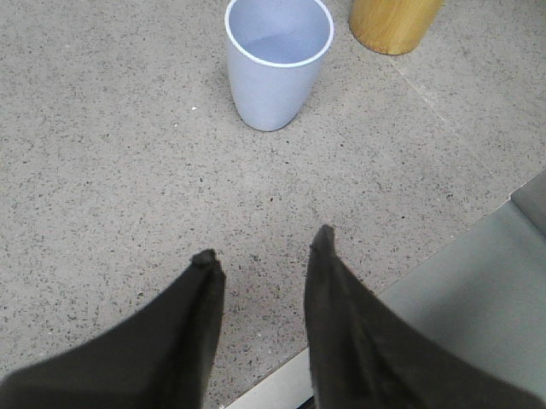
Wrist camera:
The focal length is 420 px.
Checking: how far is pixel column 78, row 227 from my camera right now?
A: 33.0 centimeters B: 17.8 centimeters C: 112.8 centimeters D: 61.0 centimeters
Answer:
A
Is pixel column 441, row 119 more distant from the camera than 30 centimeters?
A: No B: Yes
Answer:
B
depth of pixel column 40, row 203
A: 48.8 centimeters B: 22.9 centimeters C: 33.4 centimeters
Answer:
C
